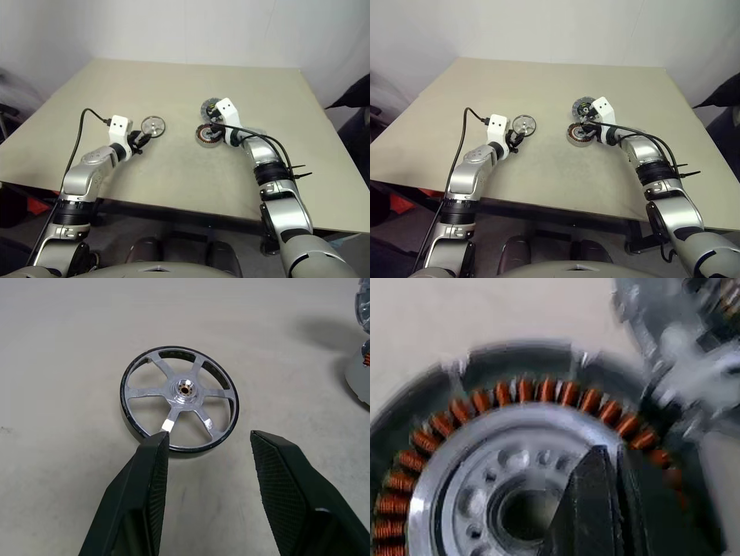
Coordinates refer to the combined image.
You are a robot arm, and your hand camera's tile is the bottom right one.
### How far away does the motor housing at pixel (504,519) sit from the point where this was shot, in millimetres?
roughly 108 mm

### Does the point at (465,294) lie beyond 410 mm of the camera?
no

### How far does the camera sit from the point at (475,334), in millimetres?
roughly 158 mm

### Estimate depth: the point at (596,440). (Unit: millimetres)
roughly 115 mm

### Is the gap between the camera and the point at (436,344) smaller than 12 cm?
no

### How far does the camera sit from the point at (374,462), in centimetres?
roughly 11.2 cm

